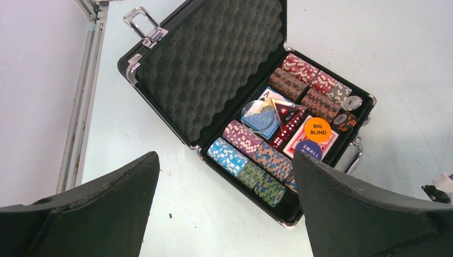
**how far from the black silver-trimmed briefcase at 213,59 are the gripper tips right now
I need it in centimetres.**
Close to 23.1 centimetres.

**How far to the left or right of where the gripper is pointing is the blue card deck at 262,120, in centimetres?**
That's 6.6 centimetres to the right.

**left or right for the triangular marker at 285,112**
Confirmed: right.

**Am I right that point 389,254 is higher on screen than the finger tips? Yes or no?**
No.

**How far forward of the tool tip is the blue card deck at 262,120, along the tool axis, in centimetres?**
The blue card deck at 262,120 is 20.5 centimetres ahead.

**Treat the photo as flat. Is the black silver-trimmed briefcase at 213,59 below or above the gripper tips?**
The black silver-trimmed briefcase at 213,59 appears above the gripper tips in the photo.

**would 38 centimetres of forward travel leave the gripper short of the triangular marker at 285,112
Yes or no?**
no

